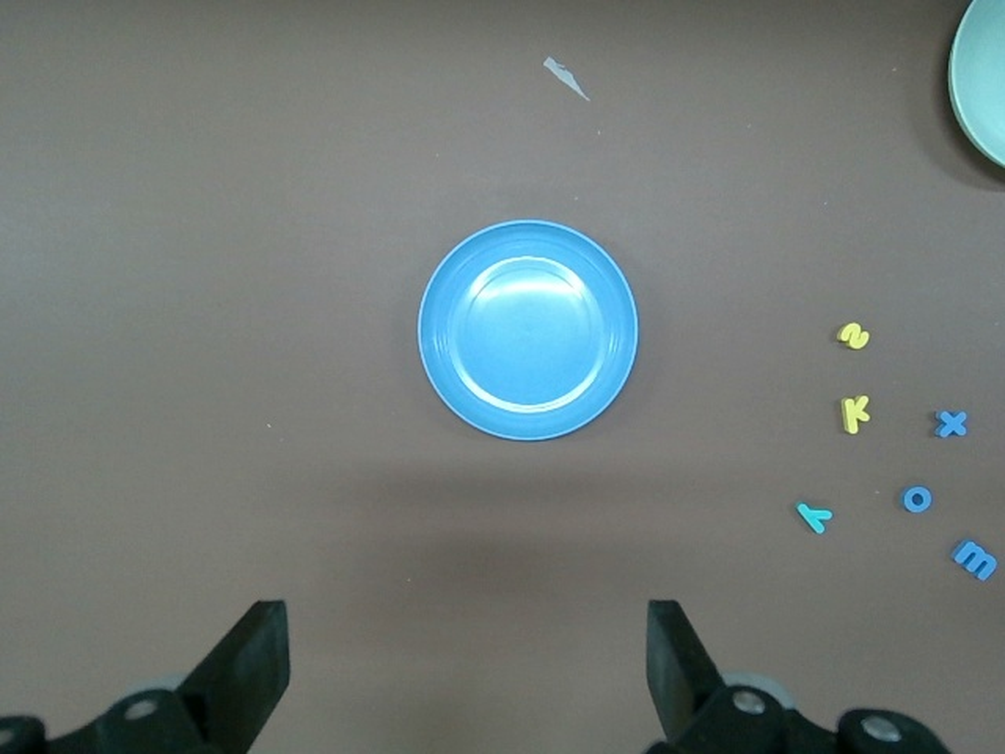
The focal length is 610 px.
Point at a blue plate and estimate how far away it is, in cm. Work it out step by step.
Position in the image: (528, 321)
Edges: (527, 220), (527, 439)
Span in pixels = 439 - 220 = 219 px
Physical span ~ 19.7 cm
Depth = focal length * physical span / span in pixels = 610 * 19.7 / 219 = 54.9 cm
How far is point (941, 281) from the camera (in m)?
0.556
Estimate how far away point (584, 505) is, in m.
0.583
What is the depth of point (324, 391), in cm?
58.3
